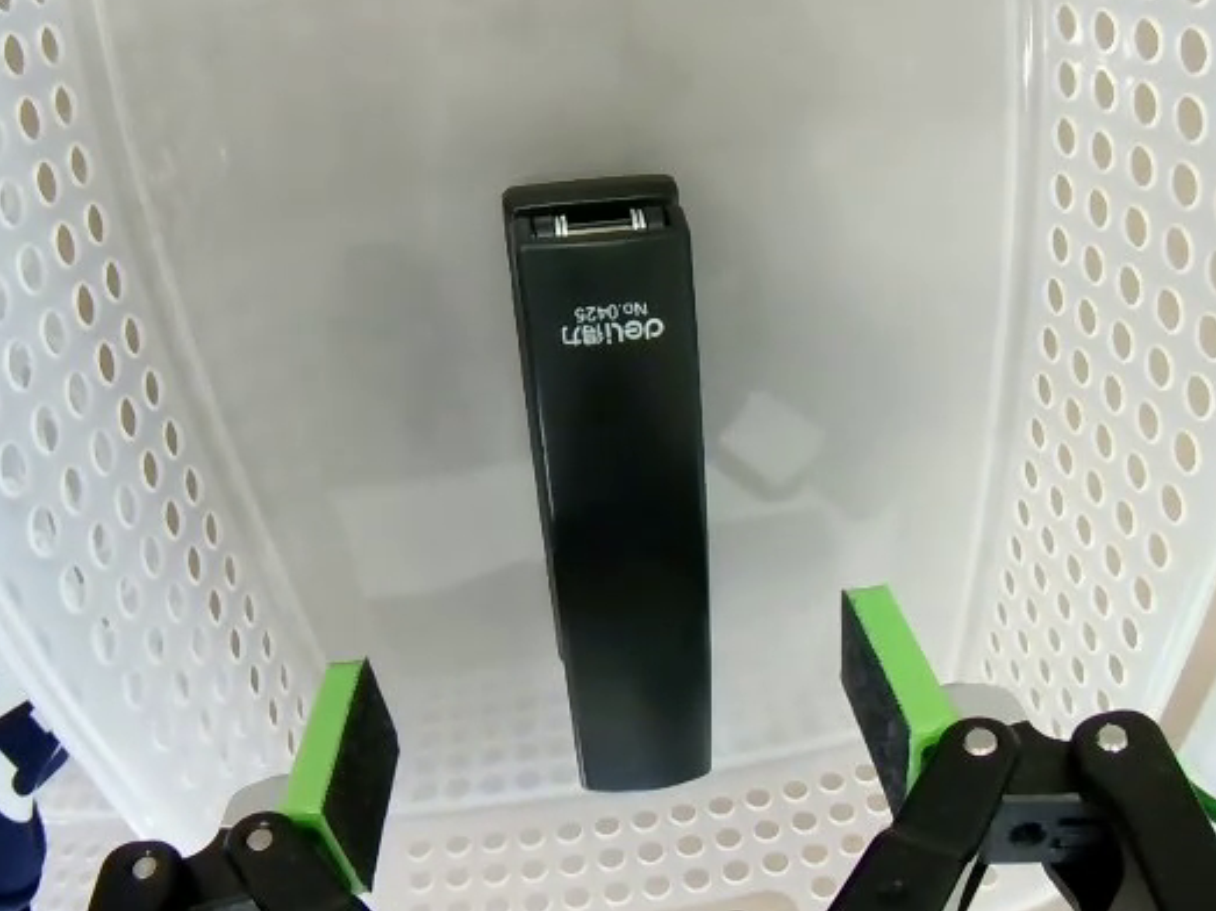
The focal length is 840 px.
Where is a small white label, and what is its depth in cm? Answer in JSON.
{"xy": [780, 454], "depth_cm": 19.1}
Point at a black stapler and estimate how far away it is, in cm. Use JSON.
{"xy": [610, 531], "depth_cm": 13.9}
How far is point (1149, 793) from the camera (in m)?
0.077
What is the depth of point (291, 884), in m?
0.088
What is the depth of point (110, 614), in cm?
13.2
